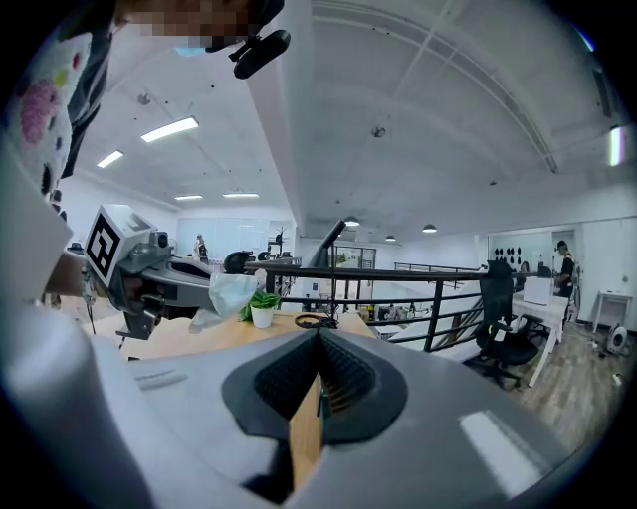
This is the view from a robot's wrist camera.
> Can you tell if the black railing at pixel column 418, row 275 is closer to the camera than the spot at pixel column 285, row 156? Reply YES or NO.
YES
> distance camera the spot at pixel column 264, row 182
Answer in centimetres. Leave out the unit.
452
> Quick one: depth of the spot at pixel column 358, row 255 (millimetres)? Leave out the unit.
7180
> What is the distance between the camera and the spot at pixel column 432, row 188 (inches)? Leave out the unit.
149
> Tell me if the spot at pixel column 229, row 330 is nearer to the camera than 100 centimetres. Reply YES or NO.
YES
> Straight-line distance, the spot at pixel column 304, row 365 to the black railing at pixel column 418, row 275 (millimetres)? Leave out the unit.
1290
